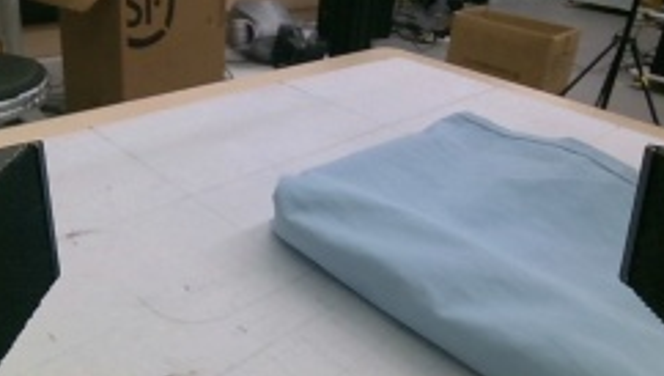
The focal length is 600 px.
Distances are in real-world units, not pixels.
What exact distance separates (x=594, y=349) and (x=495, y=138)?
0.199 m

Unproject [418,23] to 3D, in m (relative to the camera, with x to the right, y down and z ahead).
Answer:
(0.512, -0.992, 3.563)

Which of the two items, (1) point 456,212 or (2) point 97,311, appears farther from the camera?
(1) point 456,212

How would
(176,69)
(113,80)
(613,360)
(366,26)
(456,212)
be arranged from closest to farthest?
(613,360)
(456,212)
(366,26)
(113,80)
(176,69)

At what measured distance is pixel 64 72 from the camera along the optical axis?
187.3 centimetres

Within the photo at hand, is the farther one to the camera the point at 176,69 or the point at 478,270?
the point at 176,69

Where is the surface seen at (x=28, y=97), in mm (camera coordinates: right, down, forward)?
(-586, -174, 1092)

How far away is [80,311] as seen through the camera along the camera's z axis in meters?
0.263

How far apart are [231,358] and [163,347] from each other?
0.029 meters

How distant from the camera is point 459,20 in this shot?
7.811ft

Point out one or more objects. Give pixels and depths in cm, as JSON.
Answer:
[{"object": "cardboard box", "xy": [127, 31], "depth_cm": 171.1}]

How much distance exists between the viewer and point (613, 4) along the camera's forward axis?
4.582 m

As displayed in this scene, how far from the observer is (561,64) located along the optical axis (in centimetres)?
229.7

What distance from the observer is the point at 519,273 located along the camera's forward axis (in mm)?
284

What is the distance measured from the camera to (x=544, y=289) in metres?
0.277

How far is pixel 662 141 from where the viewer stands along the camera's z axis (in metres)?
0.546

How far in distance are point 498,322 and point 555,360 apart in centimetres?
2.6

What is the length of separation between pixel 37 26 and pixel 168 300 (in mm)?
2443
